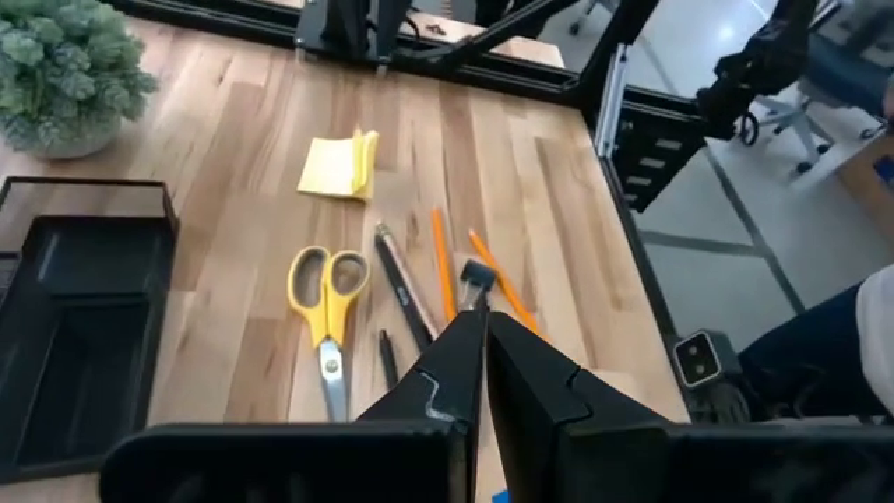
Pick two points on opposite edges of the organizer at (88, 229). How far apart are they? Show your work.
Actual size: about 21.4 cm
Edge pixels: (88, 180), (88, 470)
Size in pixels = 470 - 180 = 290 px
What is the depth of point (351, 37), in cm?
60.3
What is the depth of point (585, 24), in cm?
291.6
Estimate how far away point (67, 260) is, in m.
0.357
